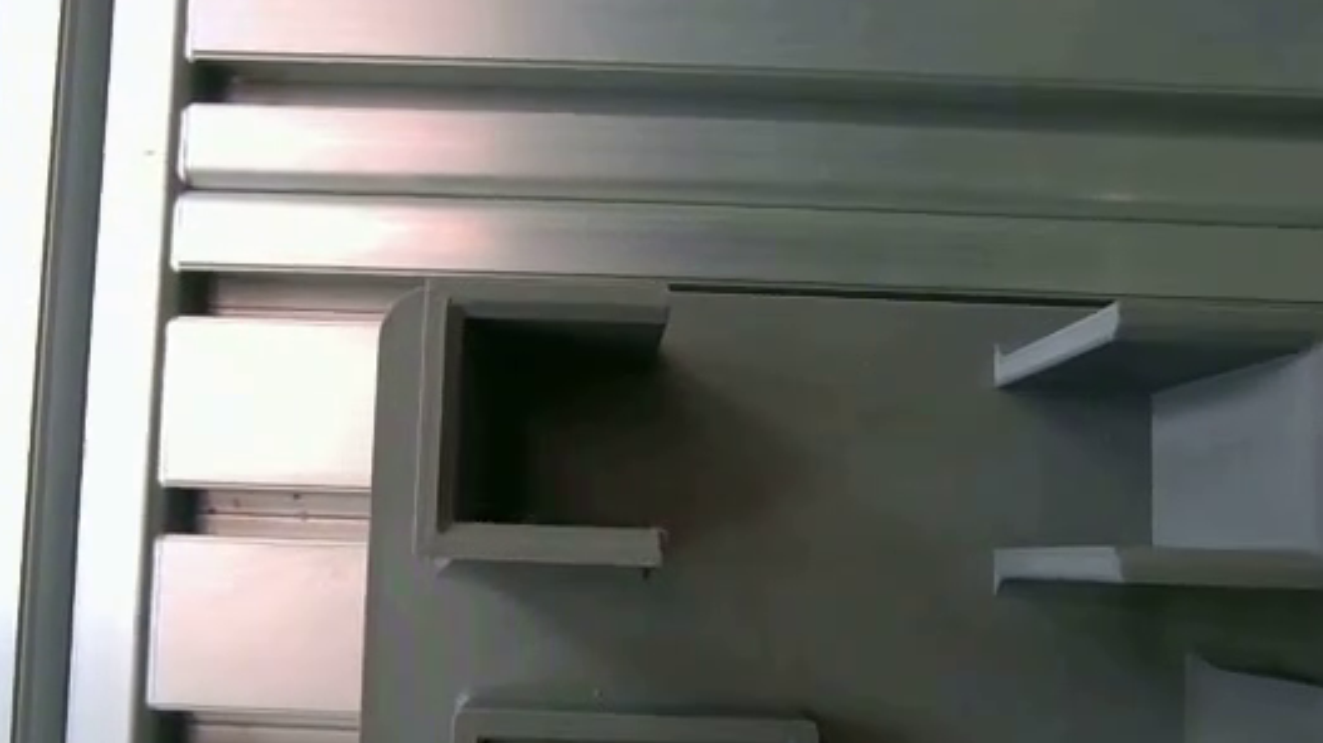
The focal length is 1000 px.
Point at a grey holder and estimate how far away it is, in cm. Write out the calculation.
Pixel: (1246, 387)
Opposite edges: (1177, 307), (1177, 583)
Size in the image = 583 - 307 = 276 px
Actual size ≈ 3.7 cm
Distance = focal length * actual size / size in the image = 1000 * 3.7 / 276 = 13.4 cm
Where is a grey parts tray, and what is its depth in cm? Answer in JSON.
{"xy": [834, 468], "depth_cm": 16.8}
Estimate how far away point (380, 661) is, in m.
0.166
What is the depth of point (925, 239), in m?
0.177
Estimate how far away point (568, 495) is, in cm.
16.8
